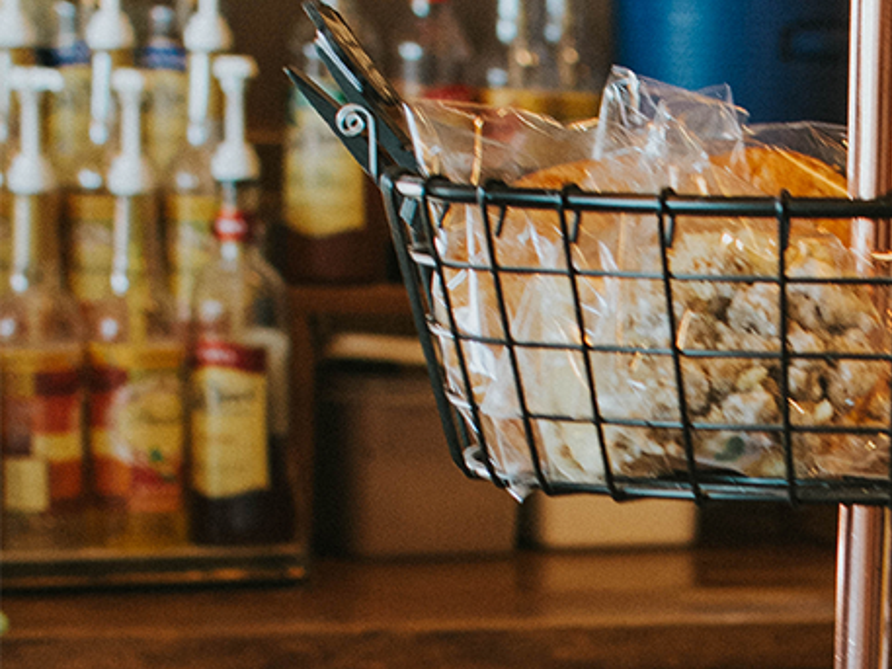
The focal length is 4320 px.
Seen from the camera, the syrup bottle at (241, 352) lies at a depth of 271.2 centimetres.
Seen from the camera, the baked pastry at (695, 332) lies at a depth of 125.4 centimetres.
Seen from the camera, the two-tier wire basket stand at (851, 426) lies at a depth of 125.9 centimetres.
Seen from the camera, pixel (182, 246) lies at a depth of 274.5 centimetres.
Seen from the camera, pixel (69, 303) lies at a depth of 272.9 centimetres.
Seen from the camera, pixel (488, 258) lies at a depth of 127.3 centimetres.
